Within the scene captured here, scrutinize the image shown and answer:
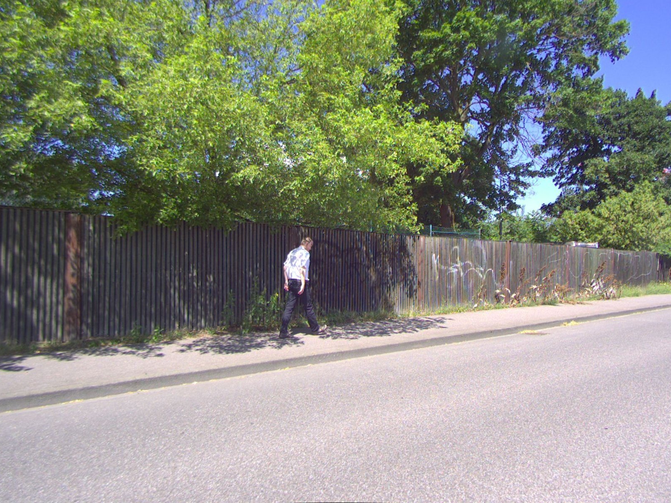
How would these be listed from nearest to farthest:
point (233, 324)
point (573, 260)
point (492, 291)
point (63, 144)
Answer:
1. point (233, 324)
2. point (63, 144)
3. point (492, 291)
4. point (573, 260)

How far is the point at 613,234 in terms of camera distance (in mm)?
27019

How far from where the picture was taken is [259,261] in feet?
28.0

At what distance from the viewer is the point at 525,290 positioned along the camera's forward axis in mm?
14184

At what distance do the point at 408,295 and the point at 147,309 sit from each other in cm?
643

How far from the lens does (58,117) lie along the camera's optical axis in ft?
15.0

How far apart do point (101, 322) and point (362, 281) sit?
18.5ft

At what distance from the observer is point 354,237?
32.8 feet

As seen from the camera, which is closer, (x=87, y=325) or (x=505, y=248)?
(x=87, y=325)

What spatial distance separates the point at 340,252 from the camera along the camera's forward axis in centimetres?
975

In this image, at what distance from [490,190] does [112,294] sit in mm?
22141

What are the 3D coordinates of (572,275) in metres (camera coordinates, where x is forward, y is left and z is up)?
(16.23, -9.39, -0.90)

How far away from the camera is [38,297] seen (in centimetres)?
646

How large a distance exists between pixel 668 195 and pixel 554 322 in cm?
2843

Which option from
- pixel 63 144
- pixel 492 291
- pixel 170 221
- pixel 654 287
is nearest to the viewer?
pixel 170 221

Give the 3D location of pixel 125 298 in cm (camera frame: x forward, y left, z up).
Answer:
(713, 360, -78)

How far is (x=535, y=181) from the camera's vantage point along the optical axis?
65.2ft

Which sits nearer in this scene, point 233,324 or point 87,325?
point 87,325

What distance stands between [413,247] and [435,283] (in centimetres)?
129

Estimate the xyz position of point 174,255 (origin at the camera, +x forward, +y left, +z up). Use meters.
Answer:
(7.56, 2.93, -0.07)

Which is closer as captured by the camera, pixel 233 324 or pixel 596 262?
pixel 233 324

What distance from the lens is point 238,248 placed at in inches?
326

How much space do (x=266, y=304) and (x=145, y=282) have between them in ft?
7.32
